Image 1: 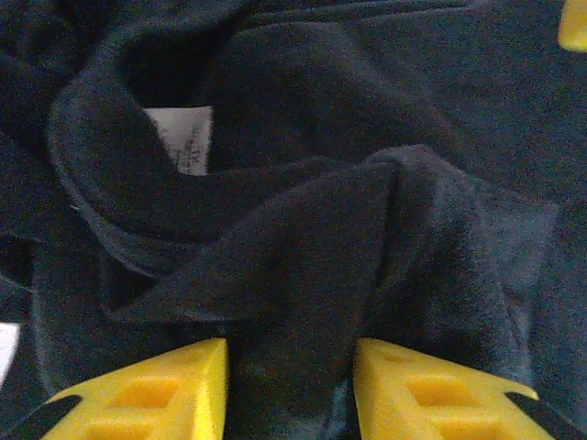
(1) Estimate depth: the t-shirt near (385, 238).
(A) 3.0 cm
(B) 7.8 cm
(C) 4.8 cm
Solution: B
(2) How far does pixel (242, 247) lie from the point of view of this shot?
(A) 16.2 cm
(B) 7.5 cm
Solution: B
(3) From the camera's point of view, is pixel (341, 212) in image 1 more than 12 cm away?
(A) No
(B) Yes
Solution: A
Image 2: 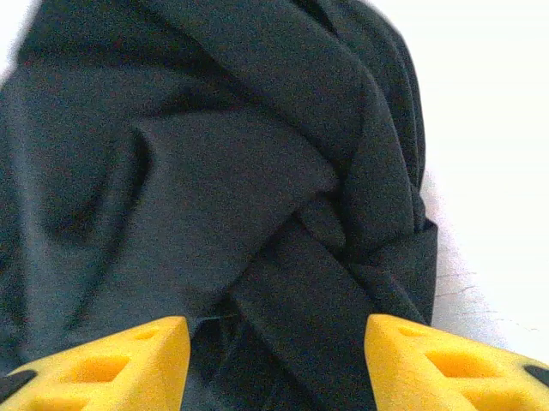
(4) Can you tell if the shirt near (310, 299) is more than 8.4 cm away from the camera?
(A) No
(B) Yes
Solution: B
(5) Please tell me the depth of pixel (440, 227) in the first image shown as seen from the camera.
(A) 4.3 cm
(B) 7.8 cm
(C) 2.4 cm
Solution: B
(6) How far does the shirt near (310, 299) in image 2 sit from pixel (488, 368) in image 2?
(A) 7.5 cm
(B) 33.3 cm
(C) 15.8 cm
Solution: A
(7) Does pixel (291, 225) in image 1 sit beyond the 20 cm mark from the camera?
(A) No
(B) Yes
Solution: A
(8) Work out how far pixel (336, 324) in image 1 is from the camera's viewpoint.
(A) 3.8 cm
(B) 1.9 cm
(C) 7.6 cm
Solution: C
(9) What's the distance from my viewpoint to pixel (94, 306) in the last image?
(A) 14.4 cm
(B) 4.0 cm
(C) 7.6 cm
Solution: A
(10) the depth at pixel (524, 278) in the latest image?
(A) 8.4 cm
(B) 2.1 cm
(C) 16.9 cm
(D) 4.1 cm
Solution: C
